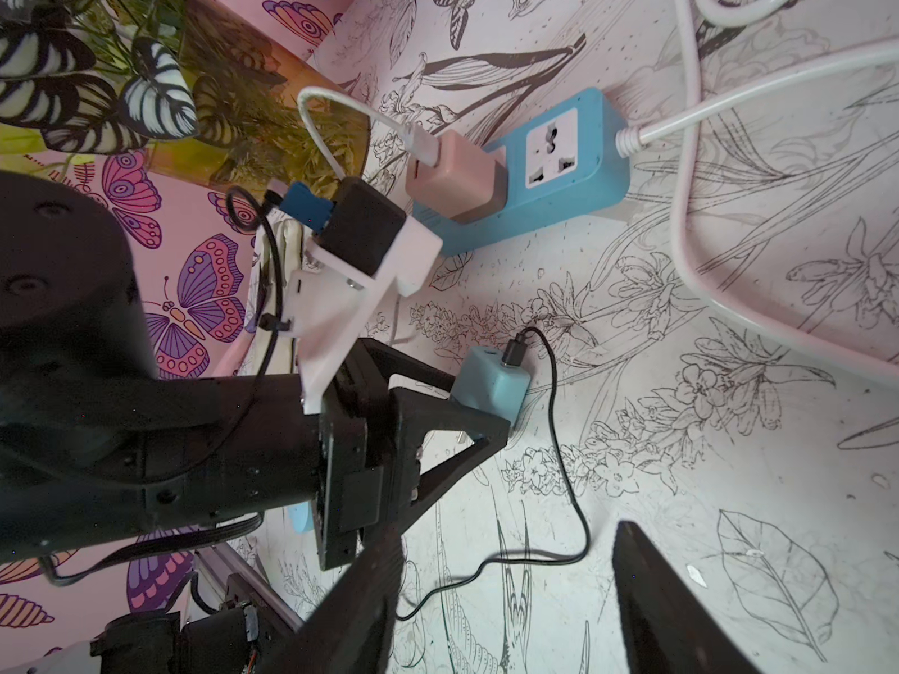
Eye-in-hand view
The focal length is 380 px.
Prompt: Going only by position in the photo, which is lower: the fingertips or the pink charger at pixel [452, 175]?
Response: The fingertips.

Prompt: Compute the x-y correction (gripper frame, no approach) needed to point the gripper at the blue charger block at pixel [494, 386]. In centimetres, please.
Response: Left: 0.8 cm; down: 3.6 cm.

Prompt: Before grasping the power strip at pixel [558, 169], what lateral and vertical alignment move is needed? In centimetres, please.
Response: Right: 2.7 cm; up: 6.9 cm.

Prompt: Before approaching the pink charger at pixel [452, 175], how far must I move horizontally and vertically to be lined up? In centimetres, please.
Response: Left: 3.0 cm; up: 6.7 cm.

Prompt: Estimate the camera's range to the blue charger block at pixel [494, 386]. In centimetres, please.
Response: Roughly 21.7 cm.

